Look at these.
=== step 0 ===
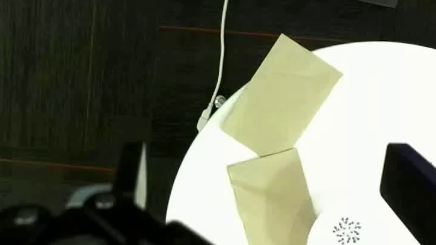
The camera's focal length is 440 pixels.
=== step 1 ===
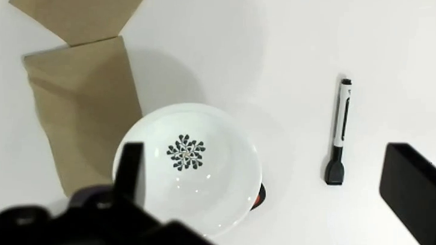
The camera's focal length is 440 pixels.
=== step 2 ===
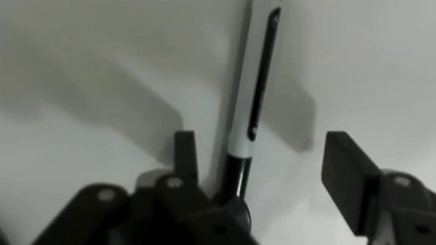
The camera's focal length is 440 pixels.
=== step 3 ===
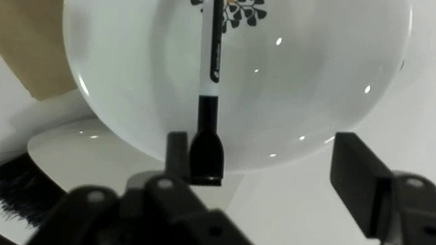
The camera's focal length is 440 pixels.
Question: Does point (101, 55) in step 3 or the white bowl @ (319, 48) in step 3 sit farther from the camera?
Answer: The white bowl @ (319, 48) in step 3 is the more distant one.

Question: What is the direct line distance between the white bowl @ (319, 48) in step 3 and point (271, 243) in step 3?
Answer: Approximately 0.6 feet.

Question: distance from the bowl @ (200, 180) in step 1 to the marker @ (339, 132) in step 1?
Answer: Close to 0.5 feet.

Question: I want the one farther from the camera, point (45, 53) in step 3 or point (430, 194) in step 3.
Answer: Point (45, 53) in step 3.

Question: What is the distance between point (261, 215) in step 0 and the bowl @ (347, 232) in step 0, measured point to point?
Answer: I'd say 0.4 feet.

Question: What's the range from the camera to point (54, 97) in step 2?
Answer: The depth is 0.5 feet.

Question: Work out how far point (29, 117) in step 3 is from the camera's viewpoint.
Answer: It's about 0.9 feet away.

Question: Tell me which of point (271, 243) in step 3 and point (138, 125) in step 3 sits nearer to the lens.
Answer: Should be point (138, 125) in step 3.

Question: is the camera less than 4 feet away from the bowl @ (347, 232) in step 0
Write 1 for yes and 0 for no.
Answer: 1

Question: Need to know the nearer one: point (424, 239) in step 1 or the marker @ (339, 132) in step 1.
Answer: Point (424, 239) in step 1 is closest.

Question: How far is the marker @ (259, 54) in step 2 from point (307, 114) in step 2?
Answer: Estimated: 0.1 feet.

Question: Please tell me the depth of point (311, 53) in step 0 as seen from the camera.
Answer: Roughly 2.1 feet.

